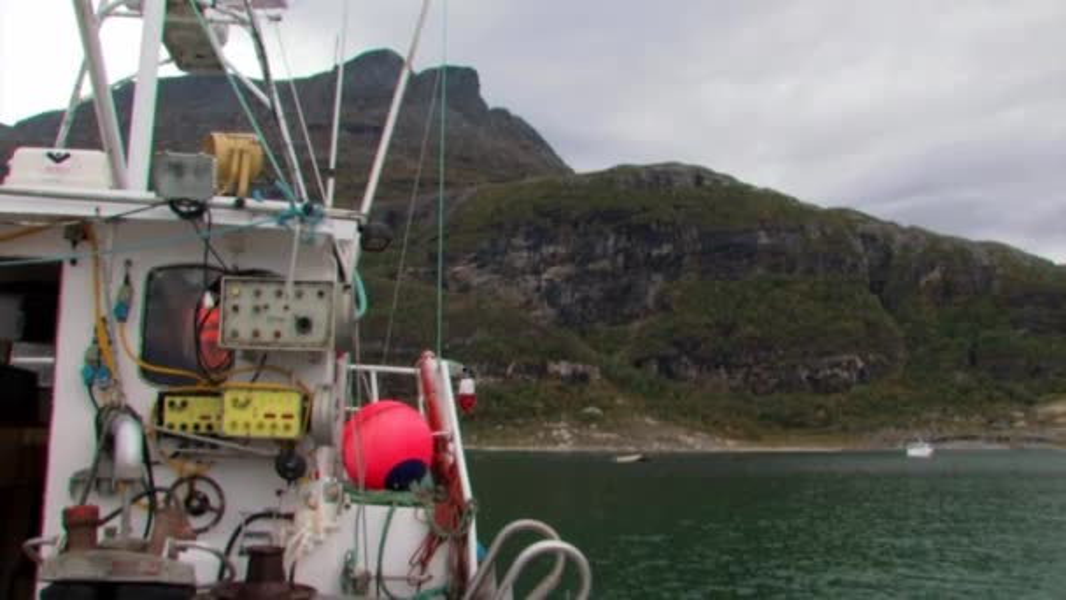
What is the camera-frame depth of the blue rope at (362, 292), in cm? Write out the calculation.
Edges: (357, 271), (360, 319)
Actual span across the line of sight ≈ 37.9 cm
Span in the image = √((360 - 357)² + (319 - 271)²) = 48 px
Focal length ≈ 970 px
Distance from the camera = focal length × actual span / span in the image = 970 × 37.9 / 48 = 765.9 cm
